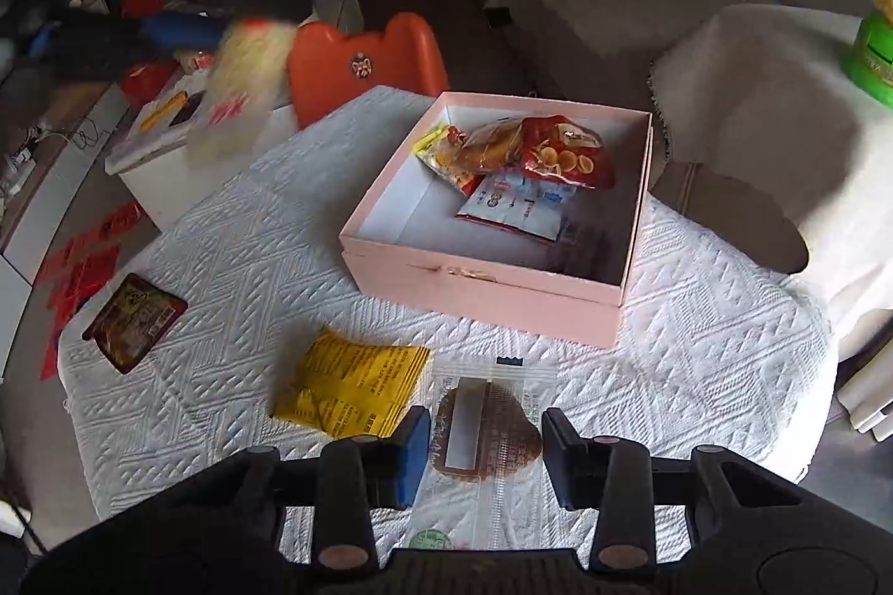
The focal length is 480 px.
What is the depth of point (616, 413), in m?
0.29
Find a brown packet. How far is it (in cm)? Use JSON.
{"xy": [139, 313], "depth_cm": 38.0}
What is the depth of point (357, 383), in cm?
29.9
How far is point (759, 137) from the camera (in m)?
0.40
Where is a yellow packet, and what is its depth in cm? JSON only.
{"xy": [351, 388], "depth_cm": 29.8}
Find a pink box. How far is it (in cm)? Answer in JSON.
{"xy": [407, 250], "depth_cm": 30.0}
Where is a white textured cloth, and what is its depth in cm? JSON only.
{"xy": [723, 357], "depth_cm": 30.0}
